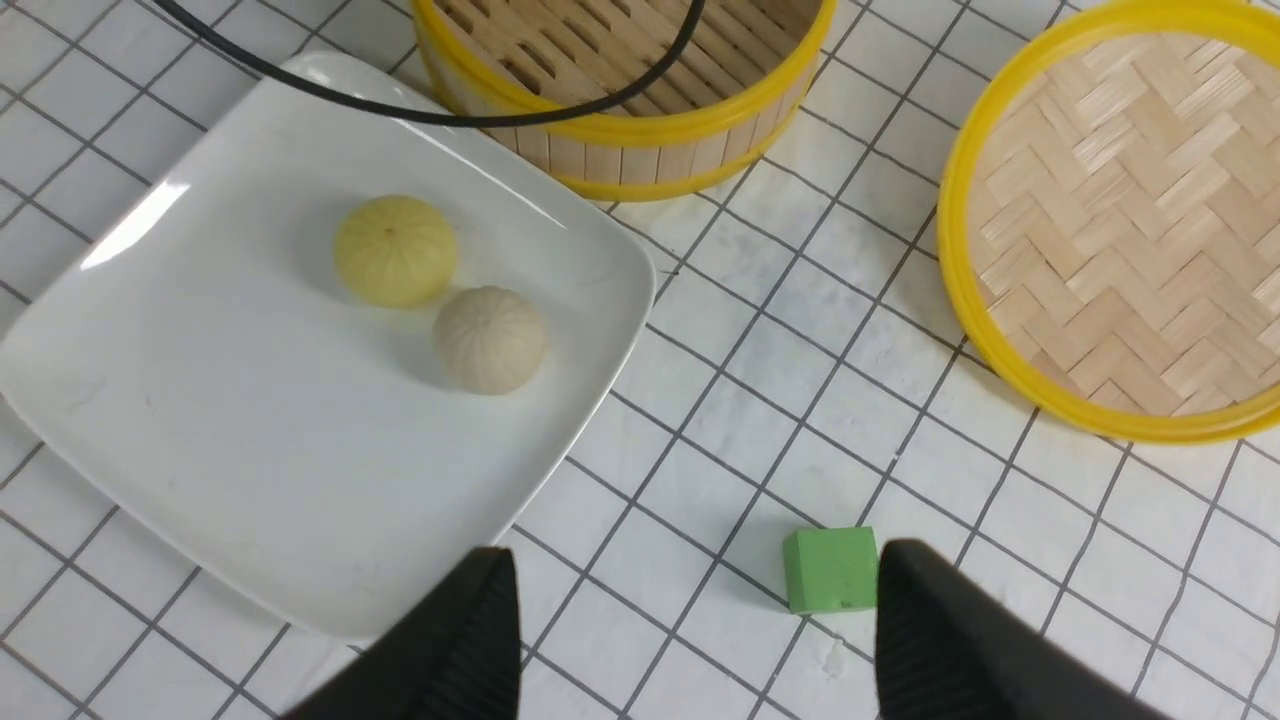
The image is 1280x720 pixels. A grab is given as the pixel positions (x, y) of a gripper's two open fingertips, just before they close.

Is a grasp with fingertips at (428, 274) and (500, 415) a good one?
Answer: No

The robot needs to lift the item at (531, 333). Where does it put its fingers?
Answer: [[416, 367], [567, 331]]

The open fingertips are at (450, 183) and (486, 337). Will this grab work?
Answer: No

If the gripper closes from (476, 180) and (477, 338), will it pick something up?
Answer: No

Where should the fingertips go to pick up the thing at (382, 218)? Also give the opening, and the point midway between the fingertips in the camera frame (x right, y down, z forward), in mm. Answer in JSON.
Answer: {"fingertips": [[321, 293], [477, 237]], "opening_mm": 79, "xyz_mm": [-127, -55, 448]}

